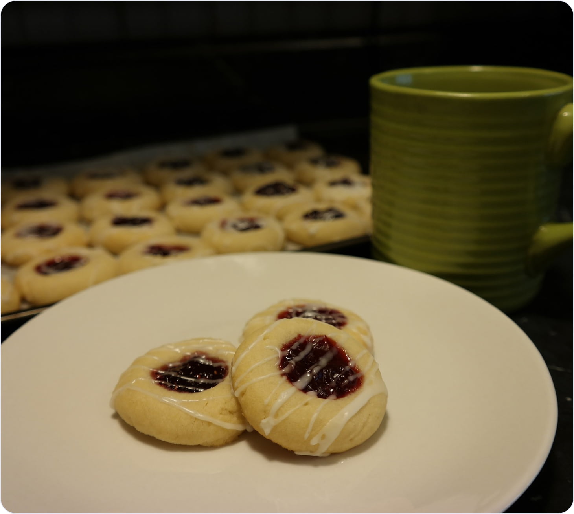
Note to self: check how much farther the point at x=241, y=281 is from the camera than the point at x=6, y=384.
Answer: My estimate is 66 millimeters.
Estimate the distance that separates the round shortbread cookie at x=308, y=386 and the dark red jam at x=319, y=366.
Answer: Best guess: 9 millimeters.
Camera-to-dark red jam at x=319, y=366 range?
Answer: Depth: 266 millimeters.
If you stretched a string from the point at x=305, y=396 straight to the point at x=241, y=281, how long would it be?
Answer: Approximately 94 millimeters.
